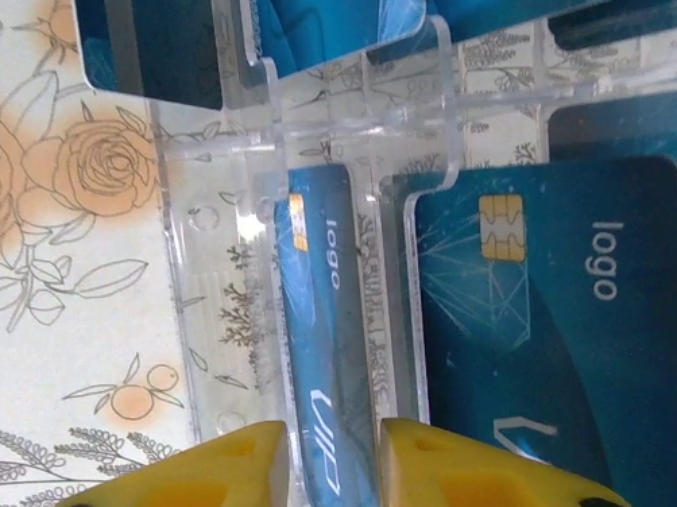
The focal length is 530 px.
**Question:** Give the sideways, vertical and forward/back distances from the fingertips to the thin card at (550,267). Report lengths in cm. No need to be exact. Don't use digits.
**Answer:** Right three centimetres; up three centimetres; forward zero centimetres

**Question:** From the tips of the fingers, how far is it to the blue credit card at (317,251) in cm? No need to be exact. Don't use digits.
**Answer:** Four centimetres

